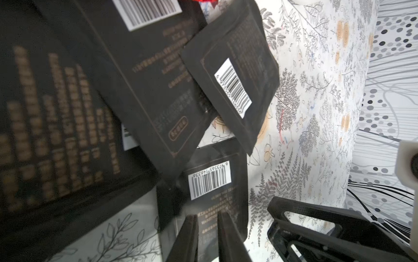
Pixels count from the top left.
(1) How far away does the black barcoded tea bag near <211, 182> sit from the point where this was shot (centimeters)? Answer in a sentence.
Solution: The distance between the lens and the black barcoded tea bag near <211, 182> is 12.0 cm.
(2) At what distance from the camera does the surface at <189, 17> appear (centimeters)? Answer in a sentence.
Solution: The camera sees the surface at <189, 17> at a depth of 8.4 cm.
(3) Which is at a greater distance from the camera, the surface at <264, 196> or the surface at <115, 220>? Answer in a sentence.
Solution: Between the surface at <264, 196> and the surface at <115, 220>, the more distant from the lens is the surface at <264, 196>.
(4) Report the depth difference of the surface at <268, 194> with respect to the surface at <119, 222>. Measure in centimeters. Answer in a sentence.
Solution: The distance from the camera to the surface at <268, 194> minus the distance to the surface at <119, 222> comes out to 9.9 cm.
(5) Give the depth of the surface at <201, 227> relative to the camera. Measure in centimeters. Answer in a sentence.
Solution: The camera sees the surface at <201, 227> at a depth of 11.5 cm.
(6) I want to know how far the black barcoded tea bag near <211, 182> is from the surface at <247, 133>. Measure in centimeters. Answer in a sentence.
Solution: The surface at <247, 133> lies at a distance from the black barcoded tea bag near <211, 182> of about 4.2 cm.
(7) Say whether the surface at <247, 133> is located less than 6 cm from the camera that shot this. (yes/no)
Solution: No
